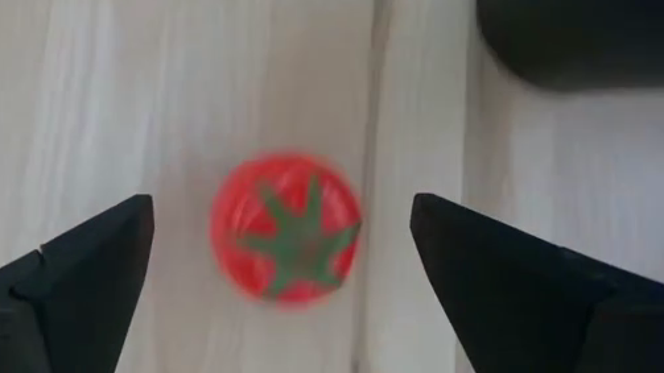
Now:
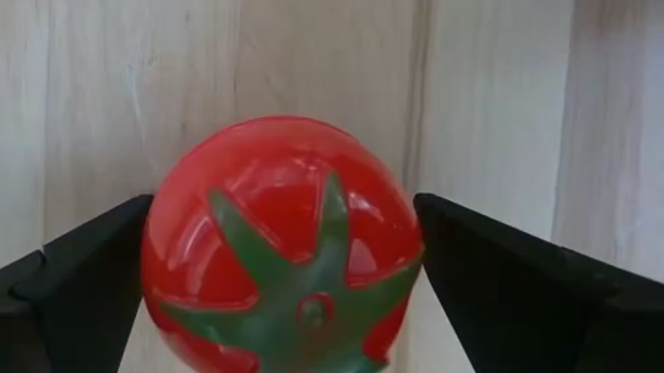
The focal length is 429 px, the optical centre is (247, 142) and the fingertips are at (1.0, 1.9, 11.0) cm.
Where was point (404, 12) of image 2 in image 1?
[362, 100]
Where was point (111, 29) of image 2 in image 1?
[188, 101]
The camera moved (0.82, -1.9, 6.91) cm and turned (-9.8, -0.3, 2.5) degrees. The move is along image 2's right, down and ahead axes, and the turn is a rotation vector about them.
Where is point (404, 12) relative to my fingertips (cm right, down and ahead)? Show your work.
Same point in image 1: (362, 100)
Lens distortion: small
With the camera's turn undone = (362, 100) rotated by (9.8, 0.3, -2.5) degrees = (365, 19)
Shift in x = 365 - 404 = -39 px
Pixels from centre = 365 - 247 = 118 px
Depth = (focal length * move right - pixels from centre * move ahead) / shift = (429 * 0.82 - 118 * 6.91) / (-39) = (351.78 - 815.38) / (-39) = -463.6 / (-39) = 11.9 cm
Right of the camera = (x - centre x) * depth / focal length = (404 - 247) * 11.9 / 429 = 4.4 cm
Down from the camera = (y - centre y) * depth / focal length = (12 - 142) * 11.9 / 429 = -3.6 cm
Offset = (right, down, depth) - fingertips = (4.4, -3.6, 11.9) - (1.0, 1.9, 11.0) = (3.4, -5.5, 0.9) cm
Between the fingers? no
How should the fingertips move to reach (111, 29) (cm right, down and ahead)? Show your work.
Same point in image 1: (188, 101)
Lens distortion: small
With the camera's turn undone = (188, 101) rotated by (9.8, 0.3, -2.5) degrees = (185, 28)
Shift in x = 185 - 111 = 74 px
Pixels from centre = 185 - 247 = -62 px
Depth = (focal length * move right - pixels from centre * move ahead) / shift = (429 * 0.82 - (-62) * 6.91) / 74 = (351.78 - (-428.42)) / 74 = 780.2 / 74 = 10.5 cm
Right of the camera = (x - centre x) * depth / focal length = (111 - 247) * 10.5 / 429 = -3.3 cm
Down from the camera = (y - centre y) * depth / focal length = (29 - 142) * 10.5 / 429 = -2.8 cm
Offset = (right, down, depth) - fingertips = (-3.3, -2.8, 10.5) - (1.0, 1.9, 11.0) = (-4.3, -4.7, -0.5) cm
Between the fingers? no
